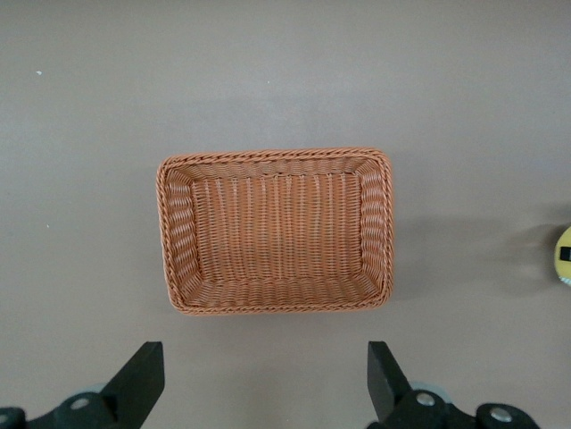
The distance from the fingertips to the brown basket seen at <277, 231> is 40.8 centimetres.
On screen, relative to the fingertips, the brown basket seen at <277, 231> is higher.
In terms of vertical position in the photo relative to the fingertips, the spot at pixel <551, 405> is further down.
